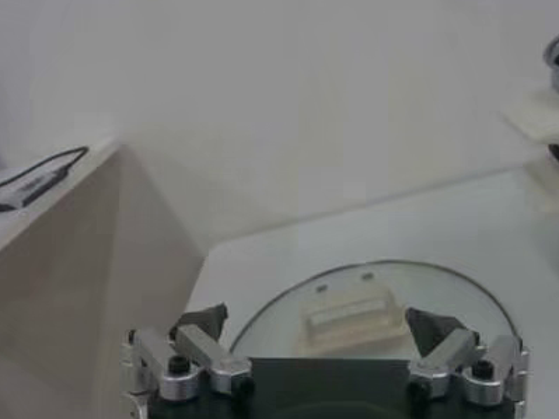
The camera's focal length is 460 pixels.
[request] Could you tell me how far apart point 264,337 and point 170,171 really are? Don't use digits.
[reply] Thirty-two centimetres
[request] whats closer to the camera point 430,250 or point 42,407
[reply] Point 430,250
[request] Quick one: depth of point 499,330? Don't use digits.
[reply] Forty centimetres
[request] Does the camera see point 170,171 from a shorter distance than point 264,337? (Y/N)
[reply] N
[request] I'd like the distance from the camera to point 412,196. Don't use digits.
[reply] Sixty-seven centimetres
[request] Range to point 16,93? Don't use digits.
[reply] Sixty-seven centimetres
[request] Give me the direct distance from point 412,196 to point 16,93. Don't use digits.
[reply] Fifty-nine centimetres
